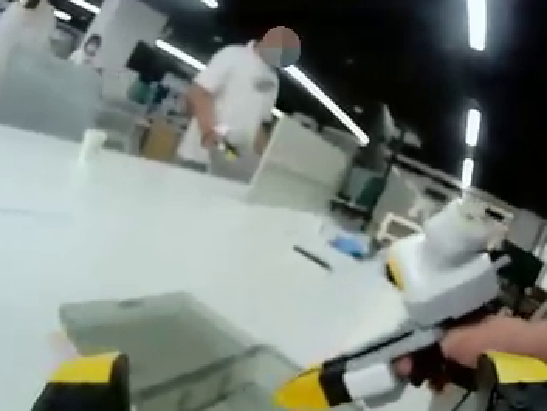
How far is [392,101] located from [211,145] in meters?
4.24

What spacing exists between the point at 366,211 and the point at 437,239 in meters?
2.02

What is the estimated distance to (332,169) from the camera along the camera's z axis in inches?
68.54

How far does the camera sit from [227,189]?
1347 millimetres

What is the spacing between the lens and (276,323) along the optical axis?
45.3 centimetres

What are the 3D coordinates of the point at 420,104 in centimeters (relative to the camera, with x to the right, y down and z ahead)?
(223.8, -157.9, 456.2)

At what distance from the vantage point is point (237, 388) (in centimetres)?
28.2

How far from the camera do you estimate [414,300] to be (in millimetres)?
199

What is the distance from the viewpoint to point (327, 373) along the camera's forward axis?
0.21 metres

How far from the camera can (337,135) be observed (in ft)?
19.69

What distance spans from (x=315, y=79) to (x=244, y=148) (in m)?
3.91

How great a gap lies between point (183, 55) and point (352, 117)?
3.17 metres

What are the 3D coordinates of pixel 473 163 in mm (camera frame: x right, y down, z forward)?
(3821, -844, 5482)

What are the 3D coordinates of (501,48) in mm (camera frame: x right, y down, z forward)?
(2235, -1613, 2447)

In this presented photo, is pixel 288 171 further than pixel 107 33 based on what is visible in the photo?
No

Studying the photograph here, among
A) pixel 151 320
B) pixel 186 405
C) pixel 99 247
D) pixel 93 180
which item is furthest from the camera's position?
pixel 93 180

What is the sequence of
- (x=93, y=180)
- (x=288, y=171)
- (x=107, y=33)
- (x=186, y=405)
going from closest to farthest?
(x=186, y=405) → (x=93, y=180) → (x=288, y=171) → (x=107, y=33)

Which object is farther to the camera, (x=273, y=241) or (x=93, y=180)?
(x=273, y=241)

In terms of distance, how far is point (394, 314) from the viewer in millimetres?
700

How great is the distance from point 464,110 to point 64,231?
492.3 cm

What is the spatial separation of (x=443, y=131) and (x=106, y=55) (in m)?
5.61

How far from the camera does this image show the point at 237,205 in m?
1.14
